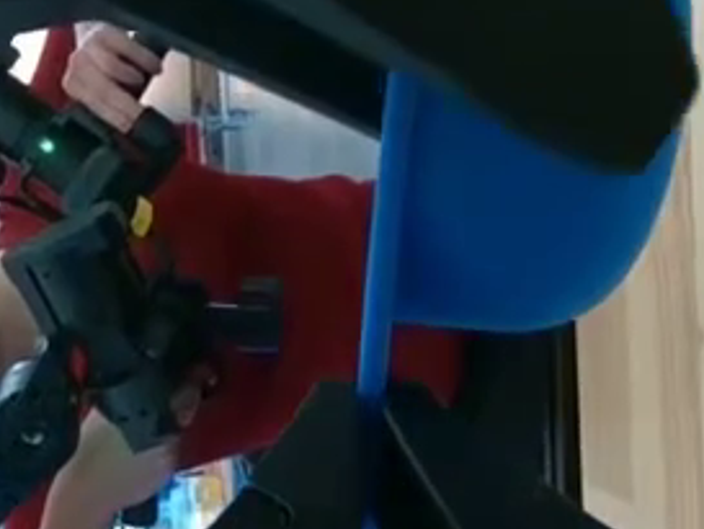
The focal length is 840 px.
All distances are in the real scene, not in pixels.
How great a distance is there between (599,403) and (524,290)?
1.060 feet

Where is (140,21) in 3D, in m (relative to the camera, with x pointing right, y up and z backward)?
(-0.023, 0.026, -0.087)

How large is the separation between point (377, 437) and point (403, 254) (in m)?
0.020

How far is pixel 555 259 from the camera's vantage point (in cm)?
10.0

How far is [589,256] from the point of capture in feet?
0.332

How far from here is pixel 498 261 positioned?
0.098m

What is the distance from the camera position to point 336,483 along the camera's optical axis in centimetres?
7.2

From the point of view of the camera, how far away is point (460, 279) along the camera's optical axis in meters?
0.097

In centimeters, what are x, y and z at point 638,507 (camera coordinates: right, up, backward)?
(12.5, -10.7, -37.5)

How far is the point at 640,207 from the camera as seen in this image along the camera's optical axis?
0.101 meters

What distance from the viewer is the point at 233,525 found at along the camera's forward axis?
6.4cm

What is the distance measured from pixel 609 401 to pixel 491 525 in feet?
1.132

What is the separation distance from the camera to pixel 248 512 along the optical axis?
6.6 cm

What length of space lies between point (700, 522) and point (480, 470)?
298 mm

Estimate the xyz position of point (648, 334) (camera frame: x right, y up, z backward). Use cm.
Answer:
(12.4, -2.9, -36.0)

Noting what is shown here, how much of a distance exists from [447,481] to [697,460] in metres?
0.292

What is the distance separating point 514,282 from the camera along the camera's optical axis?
0.328 ft
